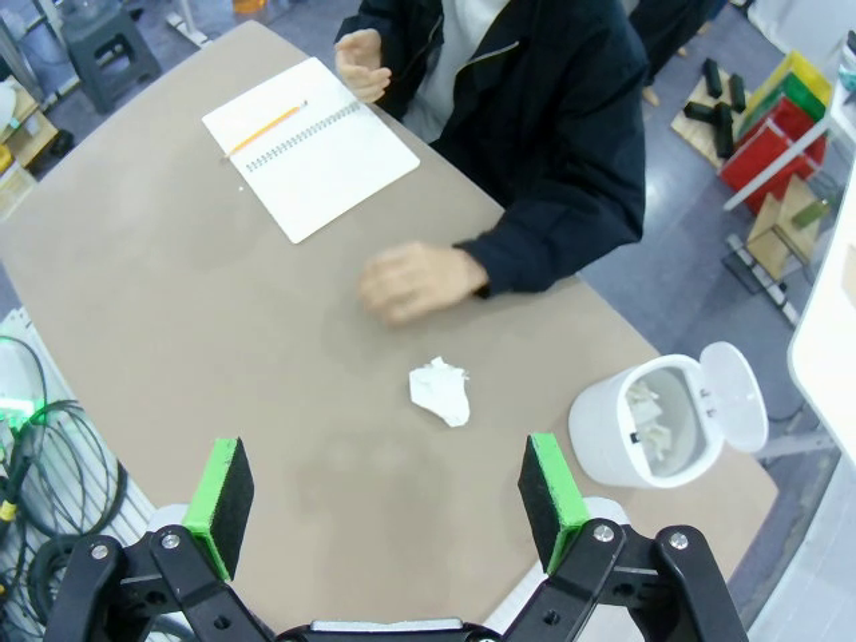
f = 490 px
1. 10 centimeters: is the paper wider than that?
No
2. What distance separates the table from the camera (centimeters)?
56.6 centimeters
